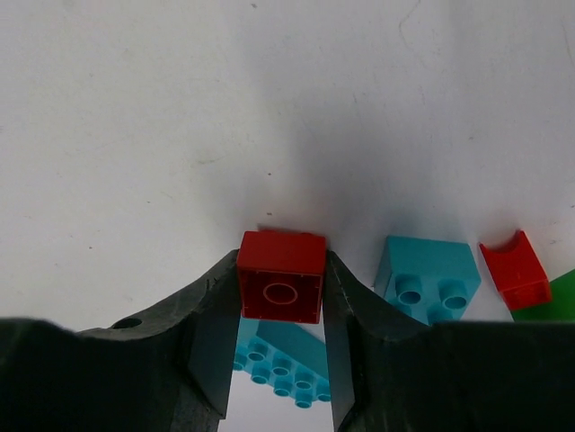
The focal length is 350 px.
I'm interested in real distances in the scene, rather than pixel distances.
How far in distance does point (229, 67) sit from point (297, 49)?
0.070 feet

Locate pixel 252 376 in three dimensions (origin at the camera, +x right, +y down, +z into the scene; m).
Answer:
(-0.021, 0.082, 0.178)

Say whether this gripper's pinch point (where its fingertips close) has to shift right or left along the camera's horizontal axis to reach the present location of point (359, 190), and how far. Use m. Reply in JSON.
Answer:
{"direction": "right", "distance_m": 0.029}

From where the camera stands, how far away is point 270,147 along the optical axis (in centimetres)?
12.1

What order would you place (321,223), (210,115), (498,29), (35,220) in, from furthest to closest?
1. (35,220)
2. (321,223)
3. (210,115)
4. (498,29)

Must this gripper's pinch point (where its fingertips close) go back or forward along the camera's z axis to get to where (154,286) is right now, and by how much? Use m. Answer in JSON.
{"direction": "forward", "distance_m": 0.031}

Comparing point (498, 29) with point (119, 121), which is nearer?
point (498, 29)

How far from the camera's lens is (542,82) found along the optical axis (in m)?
0.10

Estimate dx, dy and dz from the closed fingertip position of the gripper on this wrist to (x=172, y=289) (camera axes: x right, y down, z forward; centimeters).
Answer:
(-5.7, 2.0, 3.0)

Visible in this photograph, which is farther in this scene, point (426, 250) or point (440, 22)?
point (426, 250)

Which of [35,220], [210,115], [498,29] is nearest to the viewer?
[498,29]

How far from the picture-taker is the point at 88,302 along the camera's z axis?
199 mm

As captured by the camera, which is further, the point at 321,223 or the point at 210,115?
the point at 321,223

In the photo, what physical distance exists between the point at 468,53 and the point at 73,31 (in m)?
0.12

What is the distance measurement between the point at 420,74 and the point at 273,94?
0.04m

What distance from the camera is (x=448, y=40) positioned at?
9.4 cm

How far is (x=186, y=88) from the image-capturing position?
11.1cm

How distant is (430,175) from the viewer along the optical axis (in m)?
0.12

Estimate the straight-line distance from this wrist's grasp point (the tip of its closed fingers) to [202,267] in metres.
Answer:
0.04

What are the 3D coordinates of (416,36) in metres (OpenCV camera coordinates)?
(0.033, -0.048, 0.094)

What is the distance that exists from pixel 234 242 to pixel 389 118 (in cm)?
8.2

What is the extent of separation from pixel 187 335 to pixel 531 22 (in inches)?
4.39

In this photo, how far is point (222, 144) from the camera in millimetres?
123

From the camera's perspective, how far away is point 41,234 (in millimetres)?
166

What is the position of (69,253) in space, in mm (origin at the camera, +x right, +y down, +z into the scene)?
(-111, 19, 172)

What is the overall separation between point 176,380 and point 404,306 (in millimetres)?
94

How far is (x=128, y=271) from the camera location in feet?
0.57
